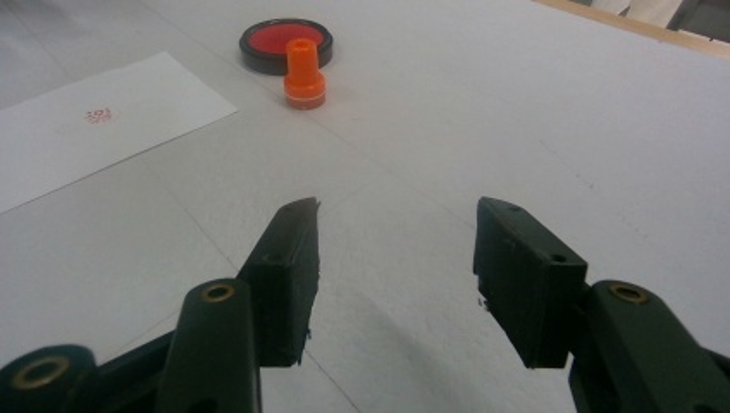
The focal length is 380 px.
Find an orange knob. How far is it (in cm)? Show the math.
Position in the image: (305, 80)
Edge pixels: (304, 38), (304, 109)
Apparent size = 109 − 38 = 71 px
Real size ≈ 4.1 cm
Distance from the camera = focal length × real size ÷ apparent size = 380 × 4.1 ÷ 71 = 21.9 cm
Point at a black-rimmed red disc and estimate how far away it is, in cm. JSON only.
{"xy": [267, 36], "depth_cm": 28.0}
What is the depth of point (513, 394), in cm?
12.7
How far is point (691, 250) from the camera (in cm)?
17.2
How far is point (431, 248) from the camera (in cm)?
16.8
